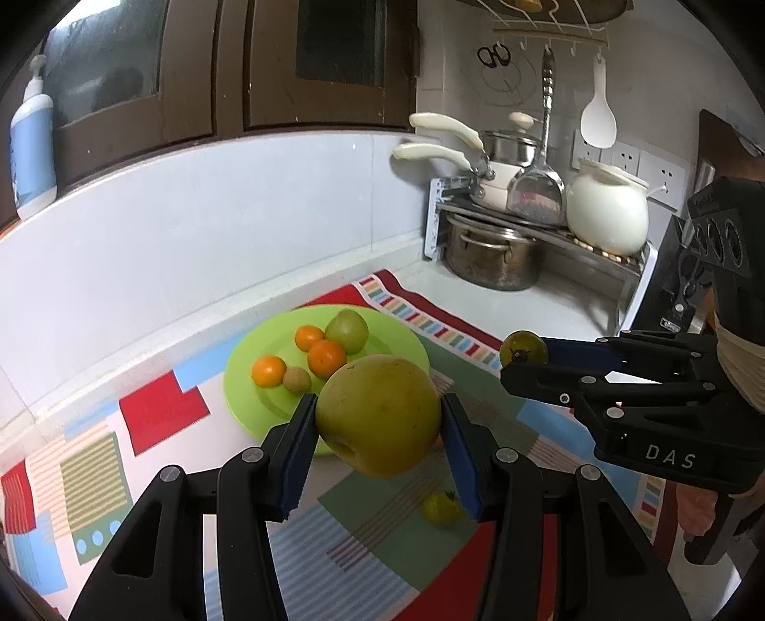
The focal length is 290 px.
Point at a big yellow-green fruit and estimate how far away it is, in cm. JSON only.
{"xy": [378, 410], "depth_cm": 9.4}
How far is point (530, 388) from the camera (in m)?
0.124
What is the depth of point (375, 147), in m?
0.394
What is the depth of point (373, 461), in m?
0.093
